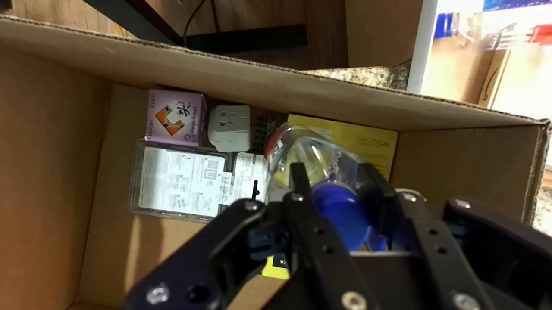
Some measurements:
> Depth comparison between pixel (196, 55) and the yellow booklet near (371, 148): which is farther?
The yellow booklet near (371, 148) is further.
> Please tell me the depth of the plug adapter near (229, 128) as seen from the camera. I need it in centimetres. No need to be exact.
That's 38 centimetres.
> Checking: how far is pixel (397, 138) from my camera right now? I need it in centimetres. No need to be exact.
Roughly 40 centimetres from the viewpoint.
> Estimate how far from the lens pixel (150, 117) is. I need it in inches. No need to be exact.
The camera is 14 inches from pixel (150, 117).
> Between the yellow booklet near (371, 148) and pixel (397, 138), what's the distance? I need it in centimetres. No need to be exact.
I'd say 4 centimetres.
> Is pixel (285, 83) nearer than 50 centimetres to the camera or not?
Yes
